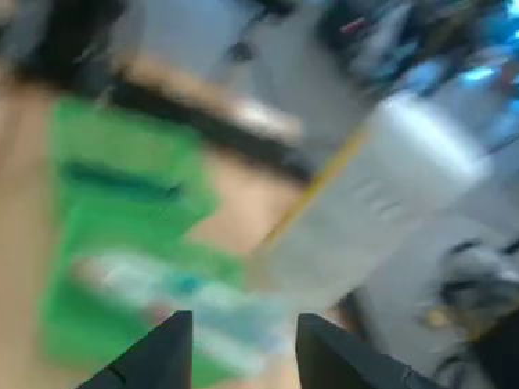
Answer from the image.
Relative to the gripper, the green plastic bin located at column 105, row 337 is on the left.
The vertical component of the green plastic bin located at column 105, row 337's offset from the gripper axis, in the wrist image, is 10 cm down.
